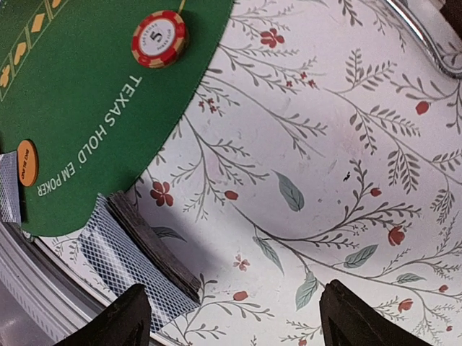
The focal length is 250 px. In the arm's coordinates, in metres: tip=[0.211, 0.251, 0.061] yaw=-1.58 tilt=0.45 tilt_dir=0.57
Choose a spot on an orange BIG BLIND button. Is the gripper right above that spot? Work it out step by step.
Orange BIG BLIND button: pixel (27, 158)
Where the gripper would land: (257, 250)
Error right in the picture ≈ -0.231 m
Error up in the picture ≈ 0.064 m
Picture right, in the arm's axes = (cos(yaw), sin(yaw)) = (cos(-1.58), sin(-1.58)) = (-0.009, -1.000)
Picture up, in the arm's axes = (-sin(yaw), cos(yaw)) = (1.000, -0.009)
Move = error right · picture right + error up · picture up = -0.231 · (-0.009, -1.000) + 0.064 · (1.000, -0.009) = (0.066, 0.230) m
Goal = tip + move = (0.211, 0.251) + (0.066, 0.230) = (0.277, 0.481) m
Length of the move = √(0.066² + 0.230²) = 0.239 m
Lined up (within 0.02 m)? 0.239 ≥ 0.02, so no
